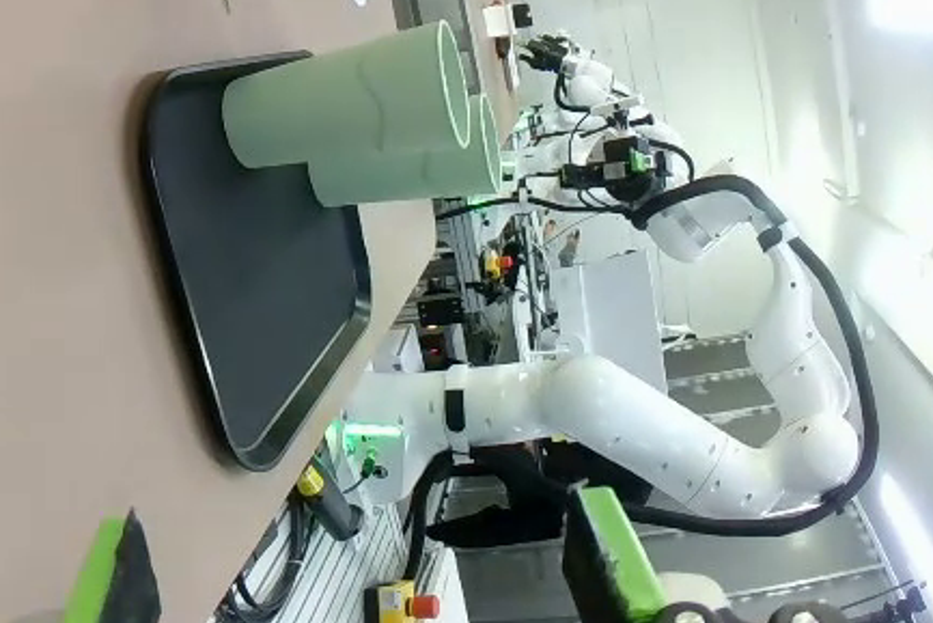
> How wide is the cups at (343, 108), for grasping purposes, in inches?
2.6 inches
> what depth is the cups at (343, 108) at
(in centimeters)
49.4 centimeters
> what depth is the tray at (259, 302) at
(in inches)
21.6 inches
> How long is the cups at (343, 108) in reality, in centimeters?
16.7 centimeters
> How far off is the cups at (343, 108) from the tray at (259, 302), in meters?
0.153 meters
